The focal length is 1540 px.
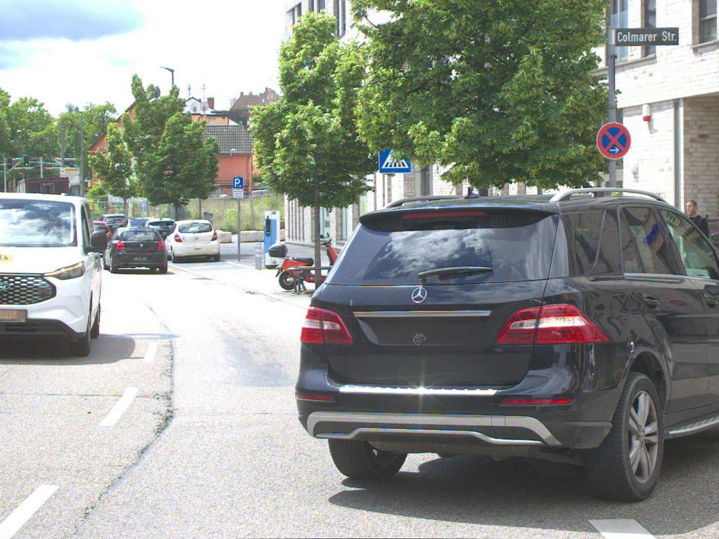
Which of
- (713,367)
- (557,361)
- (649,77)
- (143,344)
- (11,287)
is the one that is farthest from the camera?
(649,77)

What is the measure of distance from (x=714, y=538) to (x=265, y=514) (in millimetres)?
2396

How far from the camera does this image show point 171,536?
7.88 meters

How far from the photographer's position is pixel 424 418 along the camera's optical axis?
8091 mm

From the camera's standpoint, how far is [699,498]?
898cm

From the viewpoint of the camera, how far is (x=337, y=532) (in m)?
8.06

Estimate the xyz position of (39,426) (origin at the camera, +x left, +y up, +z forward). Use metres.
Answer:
(2.50, -1.22, 12.02)

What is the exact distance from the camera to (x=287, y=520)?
8.30 metres

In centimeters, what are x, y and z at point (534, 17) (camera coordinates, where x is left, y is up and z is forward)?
(-205, 294, 1808)

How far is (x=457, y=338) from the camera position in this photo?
8147mm

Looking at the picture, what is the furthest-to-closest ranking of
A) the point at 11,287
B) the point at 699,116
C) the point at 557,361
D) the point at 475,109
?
1. the point at 699,116
2. the point at 475,109
3. the point at 11,287
4. the point at 557,361

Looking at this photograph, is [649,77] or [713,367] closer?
[713,367]

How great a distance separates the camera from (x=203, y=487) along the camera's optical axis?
934cm

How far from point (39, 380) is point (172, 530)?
7.86 m

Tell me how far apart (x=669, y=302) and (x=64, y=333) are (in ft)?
33.7

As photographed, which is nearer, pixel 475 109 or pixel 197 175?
pixel 475 109

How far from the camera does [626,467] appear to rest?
8.21 metres

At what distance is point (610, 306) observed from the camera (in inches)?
322

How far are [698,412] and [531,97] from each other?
27.7 feet

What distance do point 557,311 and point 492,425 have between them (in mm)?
709

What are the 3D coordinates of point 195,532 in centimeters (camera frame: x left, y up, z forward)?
(85, -136, 801)

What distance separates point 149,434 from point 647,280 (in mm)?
4640

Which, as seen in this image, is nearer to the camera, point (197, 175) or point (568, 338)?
point (568, 338)
